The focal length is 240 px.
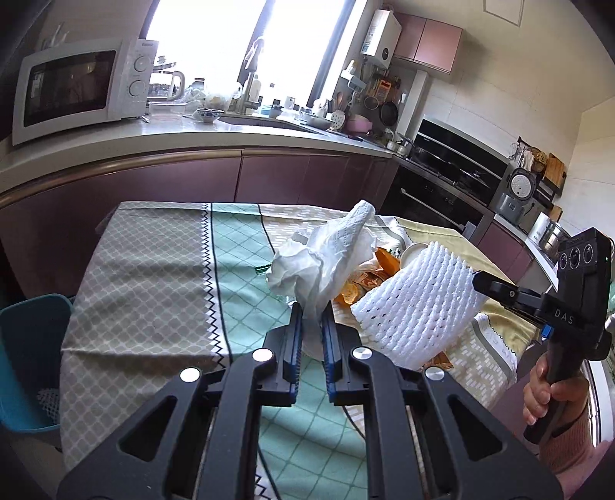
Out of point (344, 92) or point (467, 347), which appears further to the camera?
point (344, 92)

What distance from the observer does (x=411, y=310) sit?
0.167 metres

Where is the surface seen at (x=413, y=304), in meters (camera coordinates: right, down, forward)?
(0.081, 0.044, 0.170)

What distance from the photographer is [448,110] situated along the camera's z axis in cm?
164.3

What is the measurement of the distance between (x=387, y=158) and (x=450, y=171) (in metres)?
0.525

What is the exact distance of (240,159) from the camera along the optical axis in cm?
63.4

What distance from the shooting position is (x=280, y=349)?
82mm

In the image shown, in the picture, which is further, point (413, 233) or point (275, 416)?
point (413, 233)

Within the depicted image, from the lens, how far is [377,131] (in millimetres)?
1943

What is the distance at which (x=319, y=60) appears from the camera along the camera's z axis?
139.6 centimetres

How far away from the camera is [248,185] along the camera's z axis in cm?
72.0

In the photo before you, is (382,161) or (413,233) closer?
(413,233)

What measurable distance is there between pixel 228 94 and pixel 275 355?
1.172 metres

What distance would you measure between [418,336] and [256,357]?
0.129 m

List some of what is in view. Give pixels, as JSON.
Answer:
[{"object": "teal plastic bin", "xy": [29, 354]}]

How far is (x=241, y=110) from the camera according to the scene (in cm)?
101.3

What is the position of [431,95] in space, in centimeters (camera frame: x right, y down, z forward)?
(115.5, -146.4, 168.9)

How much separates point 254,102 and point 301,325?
4.075 ft
